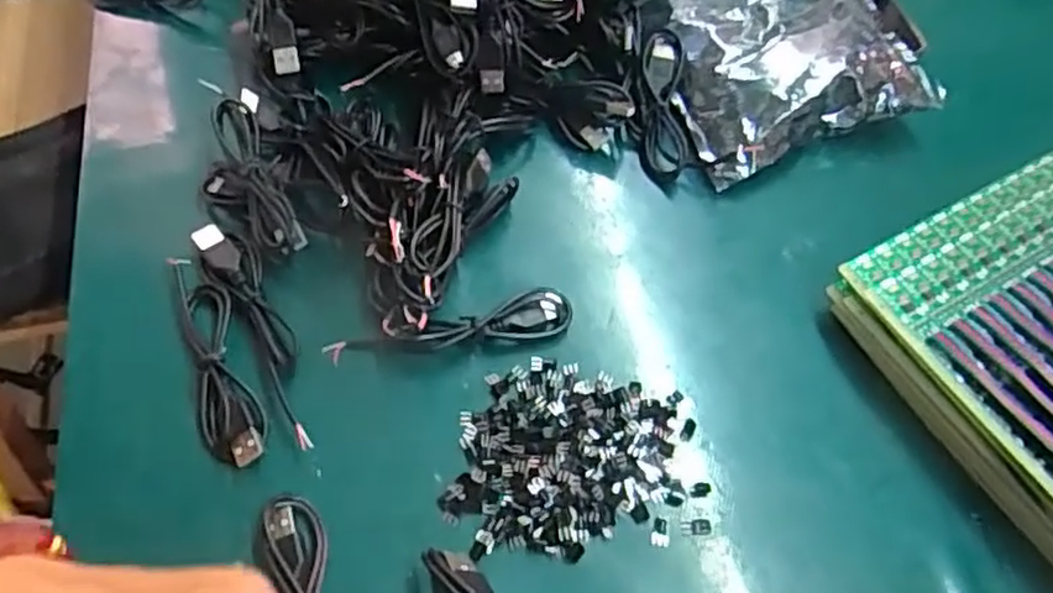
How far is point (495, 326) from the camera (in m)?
0.37
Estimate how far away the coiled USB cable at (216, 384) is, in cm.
35.9
